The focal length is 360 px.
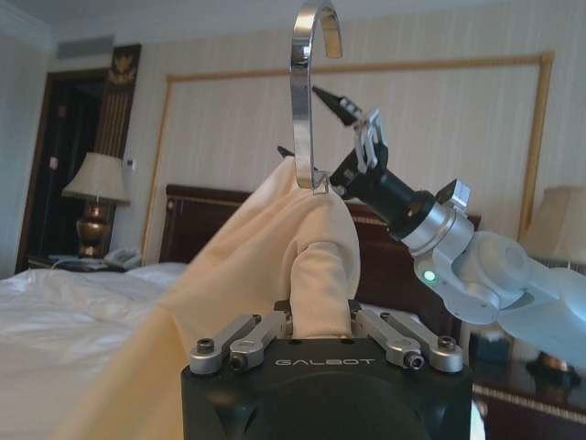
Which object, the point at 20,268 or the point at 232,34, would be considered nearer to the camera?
the point at 232,34

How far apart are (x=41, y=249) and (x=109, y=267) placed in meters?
1.620

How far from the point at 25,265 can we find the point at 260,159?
2.561 m

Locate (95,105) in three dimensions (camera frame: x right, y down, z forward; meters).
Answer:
(-1.903, -1.136, 3.420)

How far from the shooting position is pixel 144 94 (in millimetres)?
2752

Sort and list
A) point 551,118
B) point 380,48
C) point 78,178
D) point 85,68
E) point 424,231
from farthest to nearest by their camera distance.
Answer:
1. point 85,68
2. point 78,178
3. point 380,48
4. point 551,118
5. point 424,231

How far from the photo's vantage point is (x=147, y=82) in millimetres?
2748

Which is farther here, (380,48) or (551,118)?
(380,48)

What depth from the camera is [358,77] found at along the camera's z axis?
6.766 feet

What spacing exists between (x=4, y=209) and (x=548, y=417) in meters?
3.989

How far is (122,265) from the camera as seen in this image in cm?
229.7

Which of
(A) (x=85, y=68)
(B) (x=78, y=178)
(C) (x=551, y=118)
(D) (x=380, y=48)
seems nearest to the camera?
(C) (x=551, y=118)

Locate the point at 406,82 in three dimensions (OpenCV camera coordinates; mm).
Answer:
(603, -769, 1950)

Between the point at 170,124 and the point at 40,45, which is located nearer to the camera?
the point at 170,124

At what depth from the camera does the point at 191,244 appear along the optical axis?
2382 millimetres

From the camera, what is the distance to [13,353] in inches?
34.11

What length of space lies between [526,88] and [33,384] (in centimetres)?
215.3

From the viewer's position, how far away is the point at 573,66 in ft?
5.399

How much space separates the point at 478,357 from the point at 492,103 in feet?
3.955

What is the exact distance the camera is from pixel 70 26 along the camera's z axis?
3161 mm

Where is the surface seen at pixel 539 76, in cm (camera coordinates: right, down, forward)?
(116.0, -70.3, 169.6)

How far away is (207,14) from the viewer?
2558 millimetres

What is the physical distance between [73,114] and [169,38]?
4.682 ft
